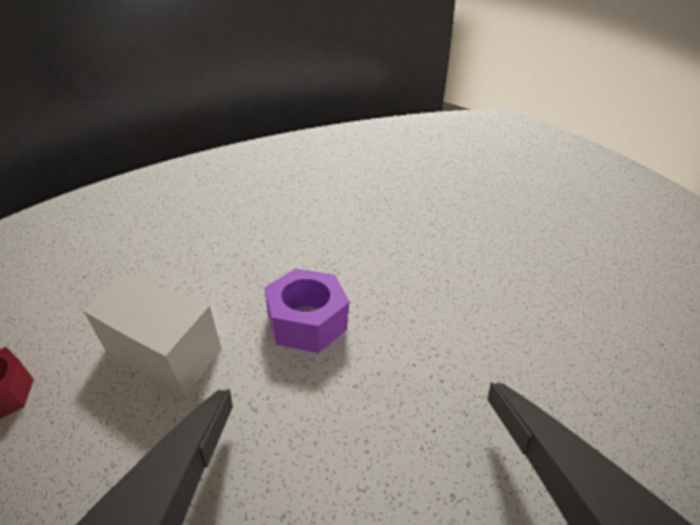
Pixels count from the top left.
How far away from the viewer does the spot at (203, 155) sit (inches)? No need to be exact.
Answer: 15
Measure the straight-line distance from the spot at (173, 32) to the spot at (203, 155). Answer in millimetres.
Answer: 268
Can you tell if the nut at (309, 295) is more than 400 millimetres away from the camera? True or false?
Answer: false
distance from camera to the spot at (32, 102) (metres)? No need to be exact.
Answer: 0.35
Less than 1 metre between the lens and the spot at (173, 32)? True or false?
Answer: true
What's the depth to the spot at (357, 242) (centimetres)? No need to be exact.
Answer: 25
